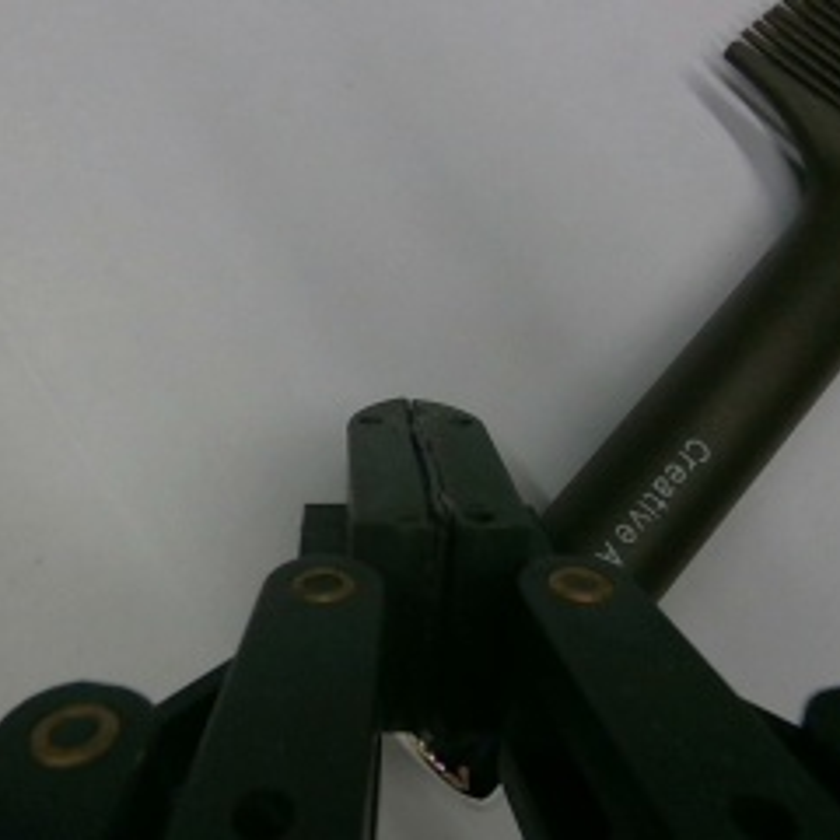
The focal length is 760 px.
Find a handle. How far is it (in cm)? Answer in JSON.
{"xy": [638, 512], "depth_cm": 10.2}
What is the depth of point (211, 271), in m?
0.120
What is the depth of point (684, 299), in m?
0.123
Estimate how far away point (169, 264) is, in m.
0.119
